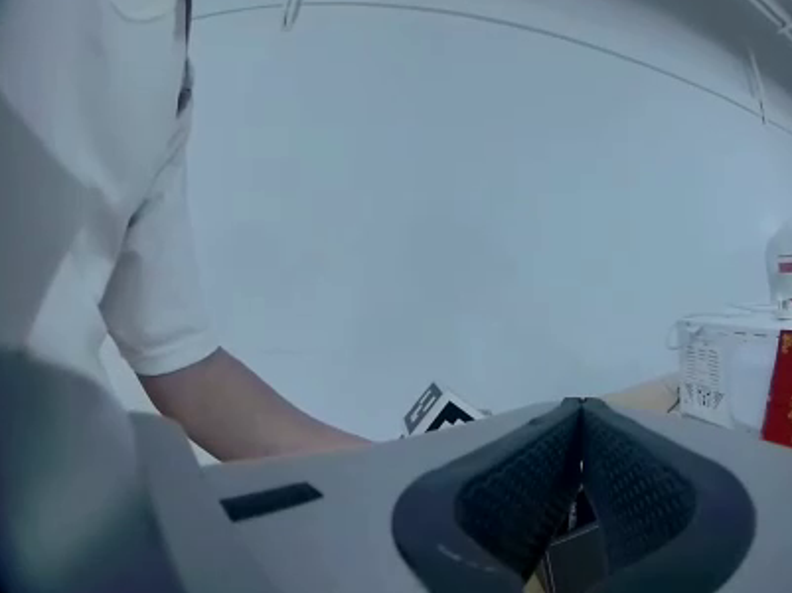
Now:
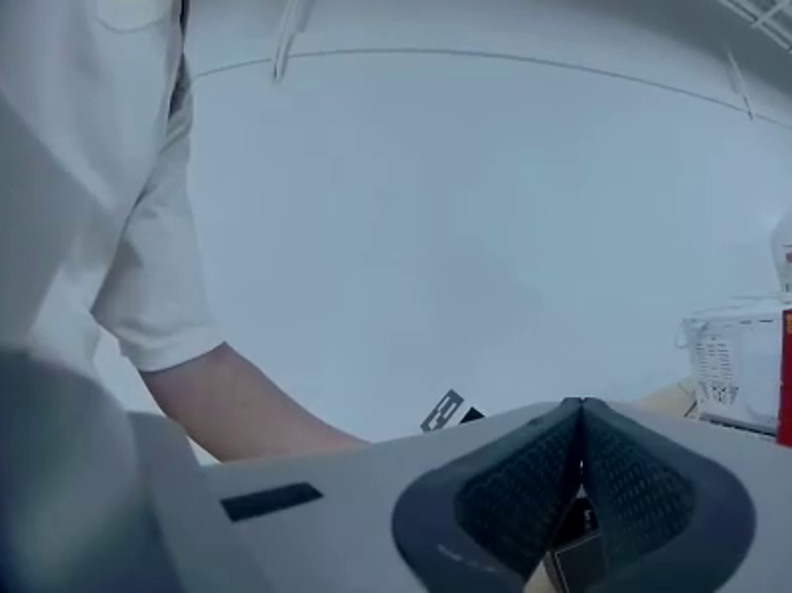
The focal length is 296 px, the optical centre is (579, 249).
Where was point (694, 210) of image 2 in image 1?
[696, 209]
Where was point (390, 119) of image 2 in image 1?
[400, 80]
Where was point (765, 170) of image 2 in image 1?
[770, 178]
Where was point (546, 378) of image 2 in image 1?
[533, 360]
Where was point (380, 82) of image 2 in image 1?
[394, 40]
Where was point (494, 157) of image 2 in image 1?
[504, 131]
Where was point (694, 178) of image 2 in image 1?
[700, 177]
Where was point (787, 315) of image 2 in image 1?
[783, 335]
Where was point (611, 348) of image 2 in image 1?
[599, 337]
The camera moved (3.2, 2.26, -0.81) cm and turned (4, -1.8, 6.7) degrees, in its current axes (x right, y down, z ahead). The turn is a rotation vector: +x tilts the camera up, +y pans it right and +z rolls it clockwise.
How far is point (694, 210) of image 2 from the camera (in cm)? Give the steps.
In image 1: (696, 209)
Lens distortion: small
Without the rotation = (696, 209) rotated by (-4, 1.8, -6.7) degrees = (701, 216)
Shift in x = 701 - 694 = 7 px, too small to triangulate
Estimated depth ≈ 137.0 cm
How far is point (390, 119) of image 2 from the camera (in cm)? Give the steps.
In image 1: (400, 80)
Lens distortion: too large to triangulate
Estimated depth ≈ 87.1 cm
